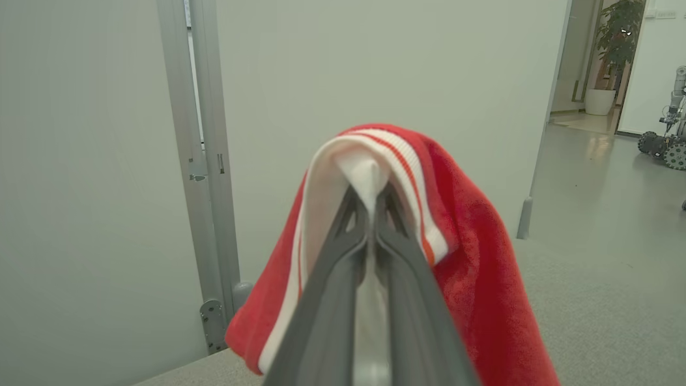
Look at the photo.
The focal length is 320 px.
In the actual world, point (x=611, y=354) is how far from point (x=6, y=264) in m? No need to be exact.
0.71
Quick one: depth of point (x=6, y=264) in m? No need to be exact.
0.38
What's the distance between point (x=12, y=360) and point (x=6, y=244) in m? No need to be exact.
0.17
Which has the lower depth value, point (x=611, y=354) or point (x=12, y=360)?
point (x=611, y=354)
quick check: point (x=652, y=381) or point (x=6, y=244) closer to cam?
point (x=652, y=381)
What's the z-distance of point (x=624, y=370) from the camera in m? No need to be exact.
0.33
